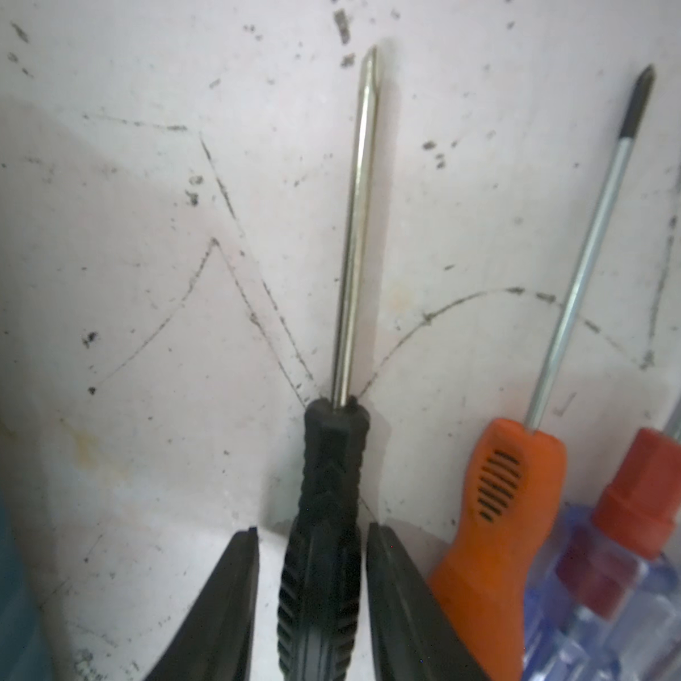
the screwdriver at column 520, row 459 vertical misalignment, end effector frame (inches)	up by 1.1
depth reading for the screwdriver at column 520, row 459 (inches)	3.3
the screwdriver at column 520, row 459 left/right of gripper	right
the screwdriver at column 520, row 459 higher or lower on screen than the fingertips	higher
